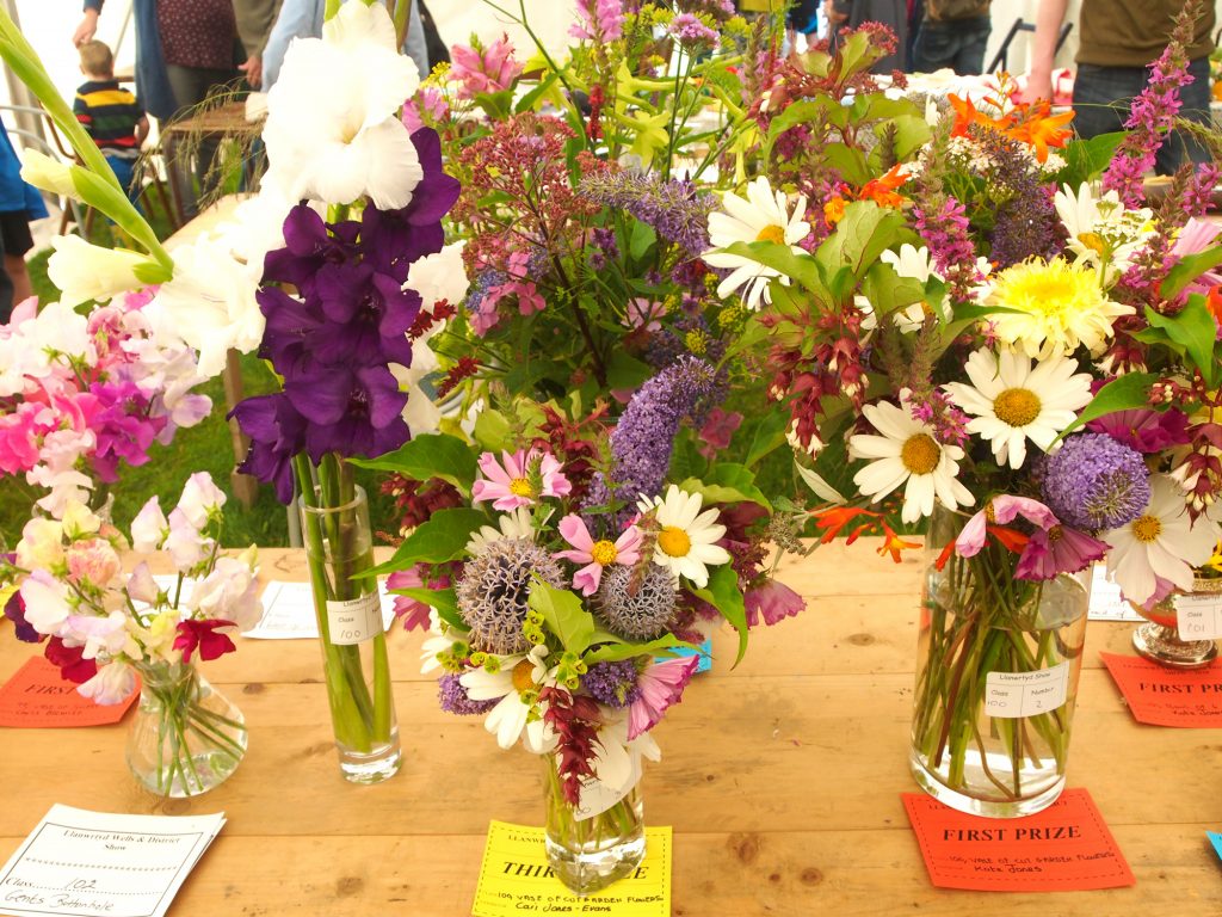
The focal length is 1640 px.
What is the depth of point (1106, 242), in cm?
92.8
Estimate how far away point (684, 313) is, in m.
1.080
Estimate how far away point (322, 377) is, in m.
0.901
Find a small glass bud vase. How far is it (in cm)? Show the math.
Location: (352, 635)
Edges: (320, 492), (374, 782)
Span in pixels = √((374 - 320)² + (782 - 492)²) = 295 px
Physical span ≈ 19.3 cm
Depth = focal length × physical span / span in pixels = 1640 × 19.3 / 295 = 107.3 cm
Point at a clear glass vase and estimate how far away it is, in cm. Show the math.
Location: (995, 678)
Edges: (993, 545), (995, 816)
Span in pixels = √((995 - 993)² + (816 - 545)²) = 271 px
Physical span ≈ 17.2 cm
Depth = focal length × physical span / span in pixels = 1640 × 17.2 / 271 = 104.1 cm
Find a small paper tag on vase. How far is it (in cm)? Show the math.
Location: (1025, 693)
Edges: (985, 701), (1068, 682)
Span in pixels = √((1068 - 985)² + (701 - 682)²) = 85 px
Physical span ≈ 5.3 cm
Depth = focal length × physical span / span in pixels = 1640 × 5.3 / 85 = 102.3 cm
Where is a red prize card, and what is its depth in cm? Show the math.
Location: (1019, 849)
Edges: (917, 838), (1122, 856)
Span in pixels = √((1122 - 917)² + (856 - 838)²) = 206 px
Physical span ≈ 13.3 cm
Depth = focal length × physical span / span in pixels = 1640 × 13.3 / 206 = 105.9 cm
